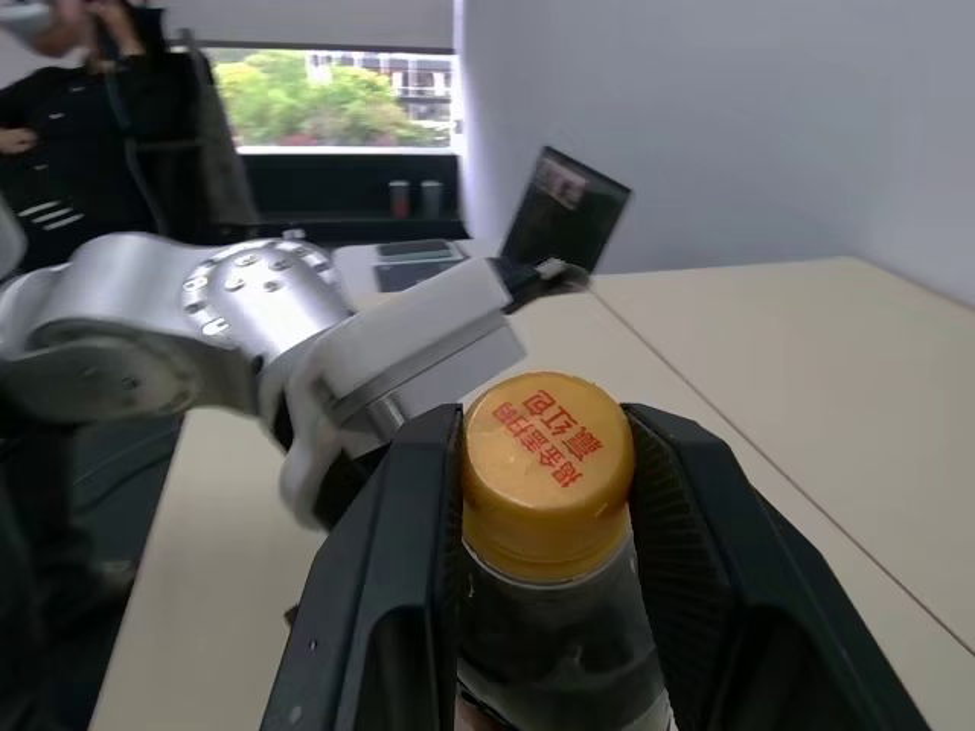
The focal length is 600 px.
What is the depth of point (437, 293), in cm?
13.6
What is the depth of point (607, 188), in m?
0.817
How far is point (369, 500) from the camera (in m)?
0.072
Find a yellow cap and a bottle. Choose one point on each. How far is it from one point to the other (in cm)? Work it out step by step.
Yellow cap: at (546, 434), depth ≈ 8.9 cm
Bottle: at (556, 640), depth ≈ 9.8 cm
Difference in the image plane ≈ 3.5 cm
Depth difference = 9.8 - 8.9 = 0.9 cm
Straight-line distance = √(difference in the image plane² + depth difference²) = √(3.5² + 0.9²) = 3.6 cm
